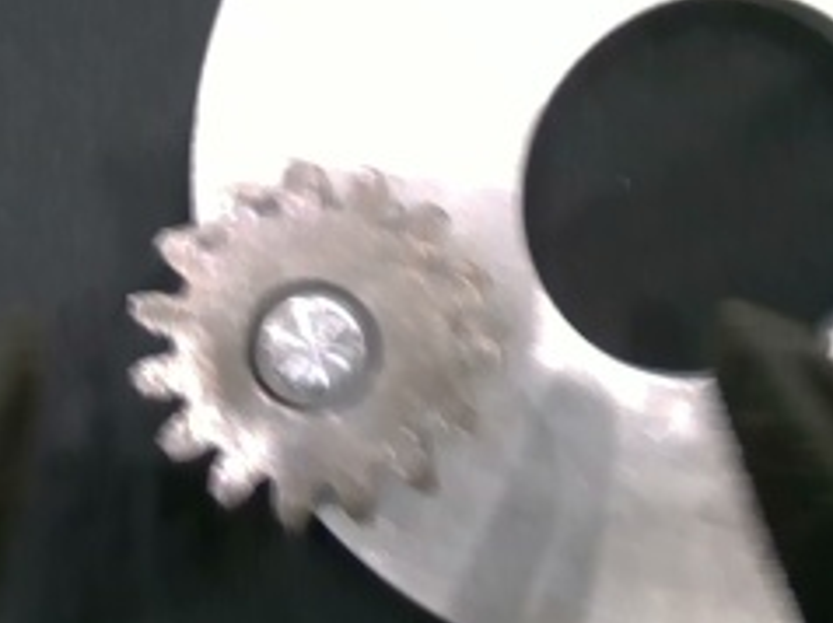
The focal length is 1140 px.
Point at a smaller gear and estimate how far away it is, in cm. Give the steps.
Pixel: (327, 320)
Edges: (162, 430), (475, 265)
Span in pixels = √((475 − 162)² + (430 − 265)²) = 354 px
Real span ≈ 4.4 cm
Distance from the camera = focal length × real span ÷ span in pixels = 1140 × 4.4 ÷ 354 = 14.2 cm
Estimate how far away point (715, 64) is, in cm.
15.1
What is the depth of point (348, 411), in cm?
14.1
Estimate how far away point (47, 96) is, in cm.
16.3
